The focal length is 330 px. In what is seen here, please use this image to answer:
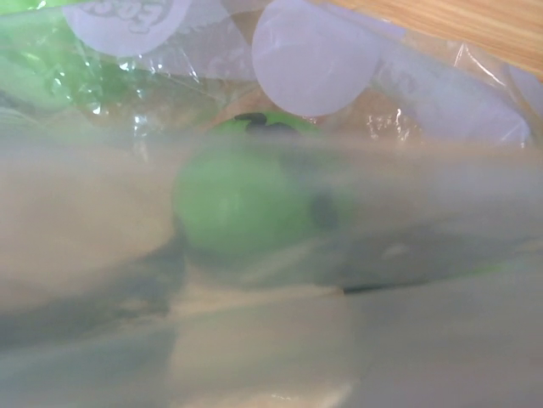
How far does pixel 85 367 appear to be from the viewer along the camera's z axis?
0.064 m

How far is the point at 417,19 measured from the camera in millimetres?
177

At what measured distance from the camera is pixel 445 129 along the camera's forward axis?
0.158 metres

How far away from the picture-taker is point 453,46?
0.537 ft

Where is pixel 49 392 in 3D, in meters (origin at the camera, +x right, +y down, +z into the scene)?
(-0.038, 0.033, 0.057)

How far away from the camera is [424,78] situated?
0.157 meters

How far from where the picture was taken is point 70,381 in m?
0.061

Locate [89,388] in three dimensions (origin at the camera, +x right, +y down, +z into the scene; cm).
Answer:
(-3.7, 3.8, 6.7)

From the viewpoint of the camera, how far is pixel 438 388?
6.7 centimetres

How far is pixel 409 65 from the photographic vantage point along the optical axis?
0.517 ft

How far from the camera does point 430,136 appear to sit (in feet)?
0.522

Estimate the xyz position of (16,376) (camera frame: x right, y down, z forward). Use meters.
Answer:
(-0.039, 0.027, 0.050)
